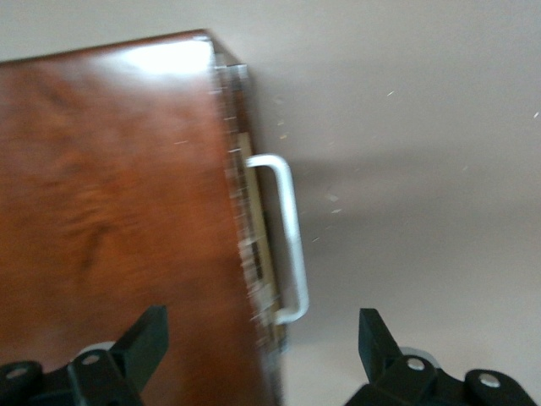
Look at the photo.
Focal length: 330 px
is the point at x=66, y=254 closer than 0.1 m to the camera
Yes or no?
No.

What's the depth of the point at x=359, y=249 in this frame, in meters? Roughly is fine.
Around 0.47 m.

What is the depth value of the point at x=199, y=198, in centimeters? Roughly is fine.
23 cm from the camera.

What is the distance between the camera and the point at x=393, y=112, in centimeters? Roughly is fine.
It's about 41 cm away.

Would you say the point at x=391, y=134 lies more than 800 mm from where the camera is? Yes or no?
No.

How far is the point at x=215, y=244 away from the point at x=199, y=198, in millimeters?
Roughly 36 mm.

